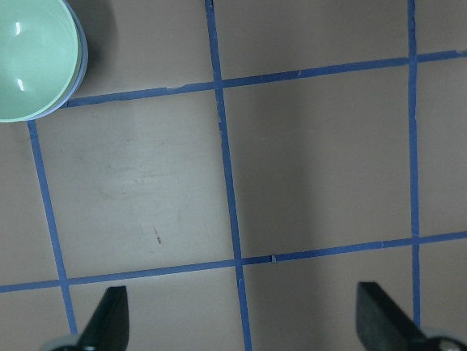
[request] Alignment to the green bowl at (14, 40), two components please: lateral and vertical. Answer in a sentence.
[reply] The offset is 245 mm left and 162 mm up.
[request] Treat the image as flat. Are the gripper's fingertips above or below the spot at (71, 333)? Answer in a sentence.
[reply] In the image, the gripper's fingertips are above the spot at (71, 333).
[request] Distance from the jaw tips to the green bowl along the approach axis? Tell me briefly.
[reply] 300 mm along the approach axis.
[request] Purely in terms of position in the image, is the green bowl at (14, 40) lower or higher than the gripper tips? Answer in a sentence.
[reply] The green bowl at (14, 40) is higher in the image.
